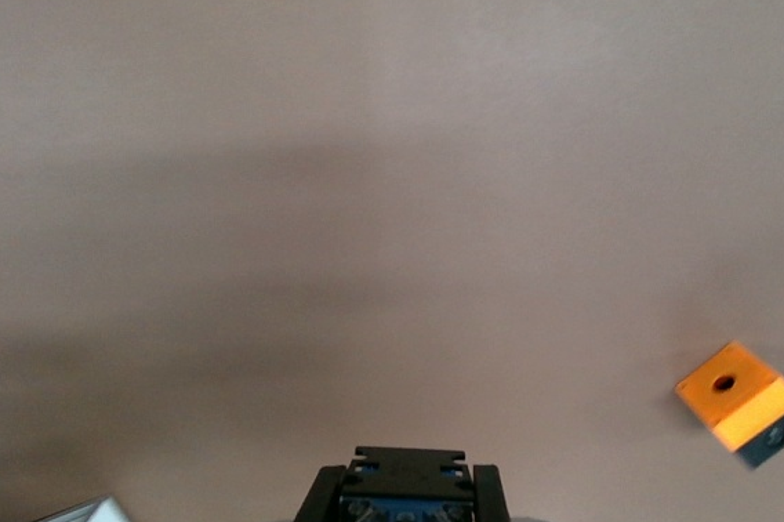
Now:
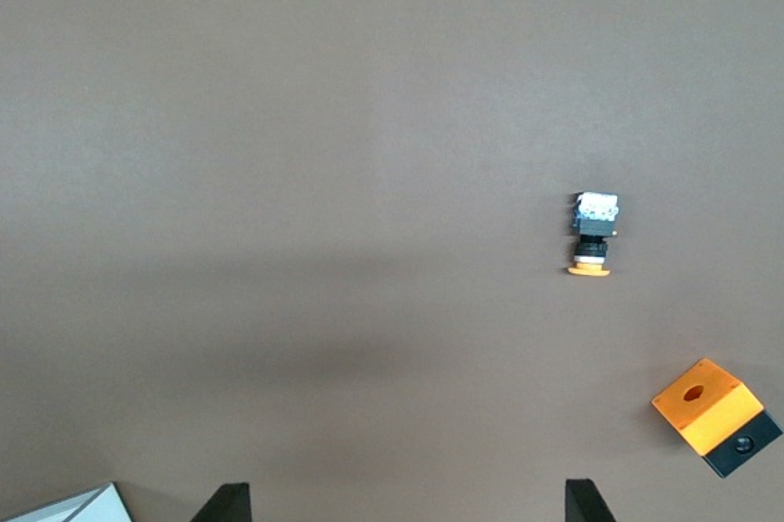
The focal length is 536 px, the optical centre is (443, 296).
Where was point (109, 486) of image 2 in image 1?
[108, 499]
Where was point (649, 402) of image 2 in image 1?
[673, 388]
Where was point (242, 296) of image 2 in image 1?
[233, 299]
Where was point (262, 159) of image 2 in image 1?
[244, 145]
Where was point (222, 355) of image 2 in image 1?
[217, 362]
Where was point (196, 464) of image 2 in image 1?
[199, 472]
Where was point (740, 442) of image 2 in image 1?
[771, 436]
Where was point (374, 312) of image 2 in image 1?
[382, 310]
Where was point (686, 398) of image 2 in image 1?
[715, 387]
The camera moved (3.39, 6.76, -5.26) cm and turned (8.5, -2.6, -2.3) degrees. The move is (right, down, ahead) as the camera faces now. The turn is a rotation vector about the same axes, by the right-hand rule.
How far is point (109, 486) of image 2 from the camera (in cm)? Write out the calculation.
Match in image 1: (108, 499)
Lens distortion: small
Without the rotation = (108, 499) rotated by (-8.5, 2.6, 2.3) degrees = (110, 574)
Disparity in y = 574 − 486 = 88 px
Pixels from centre = 574 − 296 = 278 px
Depth = (focal length × move down − pixels from centre × move ahead) / disparity = (536 × 6.76 − 278 × (-5.26)) / 88 = (3623.36 − (-1462.28)) / 88 = 5085.64 / 88 = 57.8 cm
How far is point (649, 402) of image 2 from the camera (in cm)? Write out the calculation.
Match in image 1: (673, 388)
Lens distortion: small
Without the rotation = (673, 388) rotated by (-8.5, 2.6, 2.3) degrees = (706, 486)
Disparity in y = 486 − 402 = 84 px
Pixels from centre = 486 − 296 = 190 px
Depth = (focal length × move down − pixels from centre × move ahead) / disparity = (536 × 6.76 − 190 × (-5.26)) / 84 = (3623.36 − (-999.4)) / 84 = 4622.76 / 84 = 55.0 cm
